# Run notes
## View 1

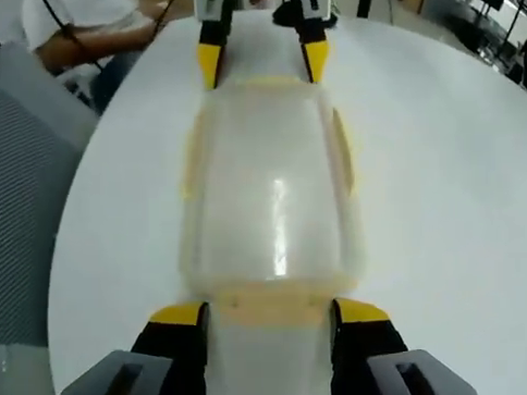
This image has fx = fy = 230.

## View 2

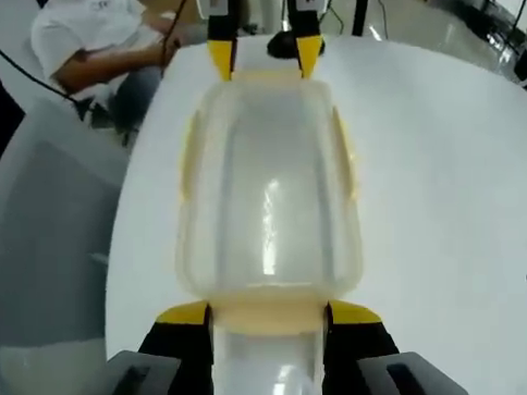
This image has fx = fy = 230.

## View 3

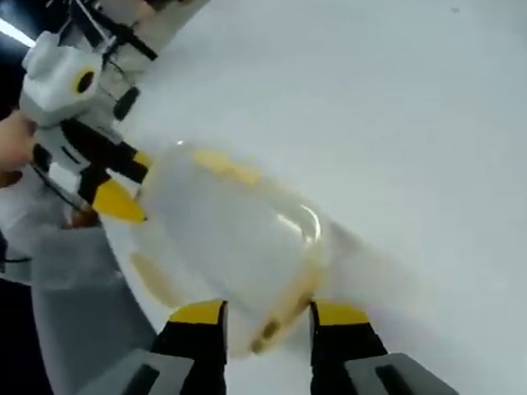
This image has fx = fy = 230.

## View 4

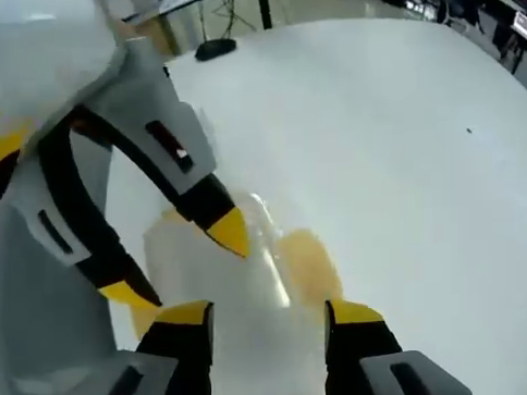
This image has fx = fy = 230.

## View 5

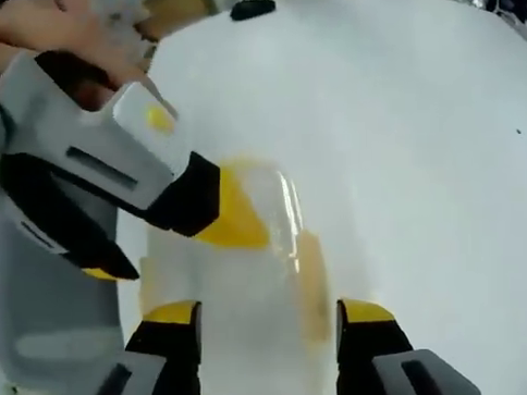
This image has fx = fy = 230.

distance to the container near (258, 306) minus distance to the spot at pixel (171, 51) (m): -0.21
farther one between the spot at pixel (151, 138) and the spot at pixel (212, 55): spot at pixel (212, 55)
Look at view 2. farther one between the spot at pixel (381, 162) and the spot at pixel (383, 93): spot at pixel (383, 93)
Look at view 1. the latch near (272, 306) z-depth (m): 0.12
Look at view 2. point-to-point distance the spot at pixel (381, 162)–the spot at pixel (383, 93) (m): 0.13
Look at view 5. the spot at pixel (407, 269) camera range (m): 0.17
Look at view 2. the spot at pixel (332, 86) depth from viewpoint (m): 0.30
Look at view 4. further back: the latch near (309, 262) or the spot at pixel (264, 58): spot at pixel (264, 58)
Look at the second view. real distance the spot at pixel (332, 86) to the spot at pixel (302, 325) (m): 0.31
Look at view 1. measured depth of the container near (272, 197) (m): 0.15
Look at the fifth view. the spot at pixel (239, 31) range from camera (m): 0.36
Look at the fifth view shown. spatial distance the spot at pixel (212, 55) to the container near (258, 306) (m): 0.39
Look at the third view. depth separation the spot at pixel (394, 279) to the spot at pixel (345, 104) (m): 0.06
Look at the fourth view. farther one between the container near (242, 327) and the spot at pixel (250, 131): spot at pixel (250, 131)
